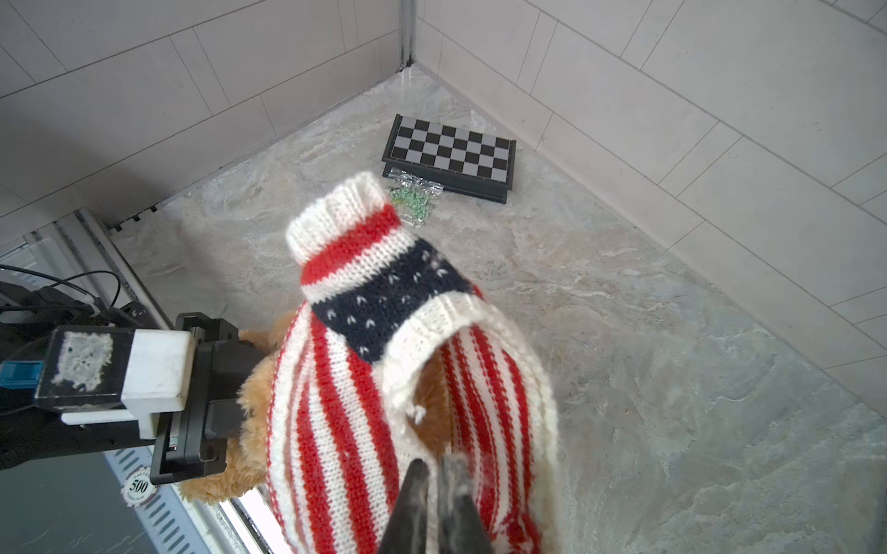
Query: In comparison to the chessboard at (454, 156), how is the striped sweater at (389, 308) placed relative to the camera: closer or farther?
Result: closer
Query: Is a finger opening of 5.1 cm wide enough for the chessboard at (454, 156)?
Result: nope
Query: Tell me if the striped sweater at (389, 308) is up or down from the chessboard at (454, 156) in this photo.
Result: down
